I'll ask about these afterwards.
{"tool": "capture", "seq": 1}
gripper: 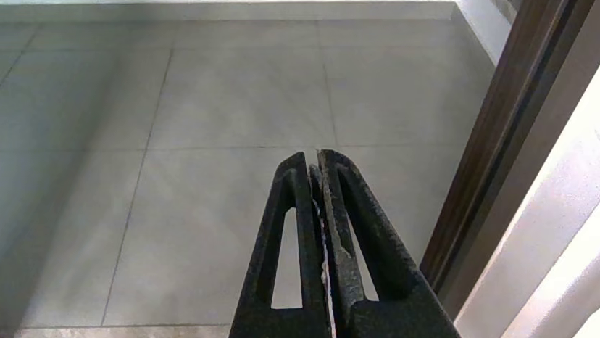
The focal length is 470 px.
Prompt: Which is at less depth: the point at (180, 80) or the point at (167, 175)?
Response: The point at (167, 175)

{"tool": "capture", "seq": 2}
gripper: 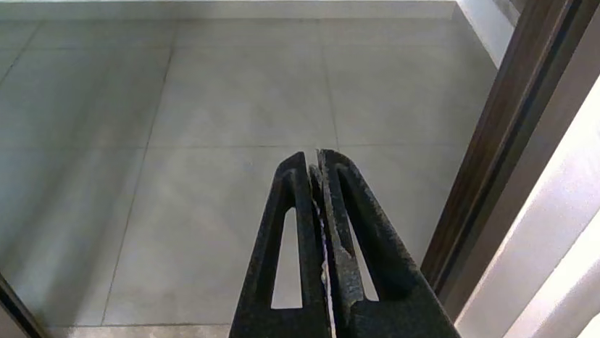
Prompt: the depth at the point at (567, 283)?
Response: 0.49 m

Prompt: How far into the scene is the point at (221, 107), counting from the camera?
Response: 1.52 m

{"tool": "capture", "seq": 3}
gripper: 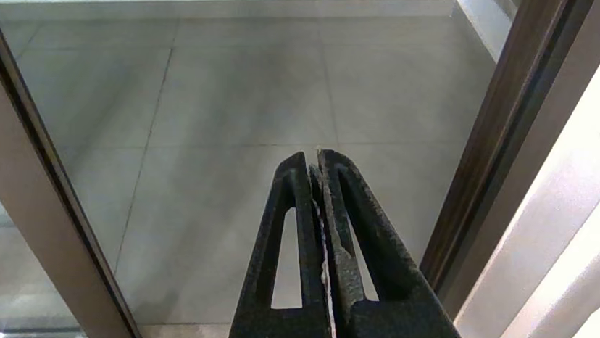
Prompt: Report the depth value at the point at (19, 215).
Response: 0.61 m

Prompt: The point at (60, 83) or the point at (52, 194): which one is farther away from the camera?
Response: The point at (60, 83)

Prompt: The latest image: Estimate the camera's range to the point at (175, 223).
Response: 1.21 m

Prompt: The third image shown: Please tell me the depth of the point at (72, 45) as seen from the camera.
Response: 1.74 m

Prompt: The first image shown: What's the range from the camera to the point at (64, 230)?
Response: 1.18 m

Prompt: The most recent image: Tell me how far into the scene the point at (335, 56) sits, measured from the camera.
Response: 1.74 m

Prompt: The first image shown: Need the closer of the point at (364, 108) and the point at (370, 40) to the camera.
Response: The point at (364, 108)

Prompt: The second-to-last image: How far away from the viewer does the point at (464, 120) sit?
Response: 1.52 m

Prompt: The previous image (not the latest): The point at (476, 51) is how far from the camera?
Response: 1.79 m

